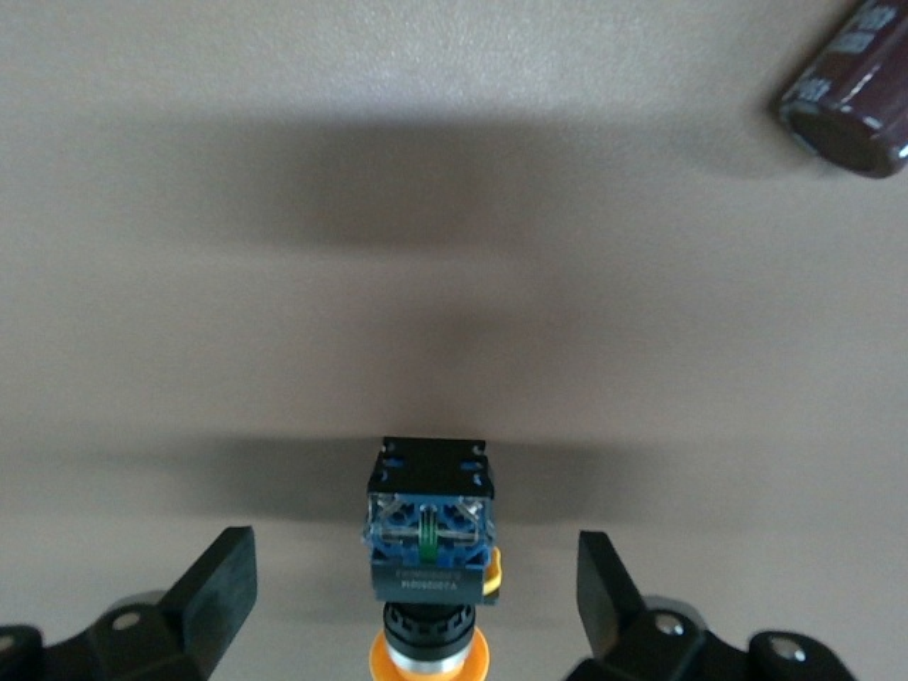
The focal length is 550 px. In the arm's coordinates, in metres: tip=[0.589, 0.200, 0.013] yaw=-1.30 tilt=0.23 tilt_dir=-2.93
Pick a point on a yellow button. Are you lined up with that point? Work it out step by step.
Yellow button: at (429, 561)
Going straight down, the gripper lands at: (421, 542)
Offset right in the picture ≈ 0.003 m
Offset up in the picture ≈ 0.002 m
Picture right, in the arm's axes = (cos(yaw), sin(yaw)) = (cos(-1.30), sin(-1.30)) = (0.267, -0.964)
Picture up, in the arm's axes = (-sin(yaw), cos(yaw)) = (0.964, 0.267)
Move = offset right * picture right + offset up * picture up = 0.003 * (0.267, -0.964) + 0.002 * (0.964, 0.267) = (0.003, -0.002) m
Target = tip + move = (0.589, 0.200) + (0.003, -0.002) = (0.592, 0.198) m
Distance to move = sqrt(0.003^2 + (-0.002)^2) = 0.004 m
Lined up (within 0.02 m)? 0.004 < 0.02, so yes
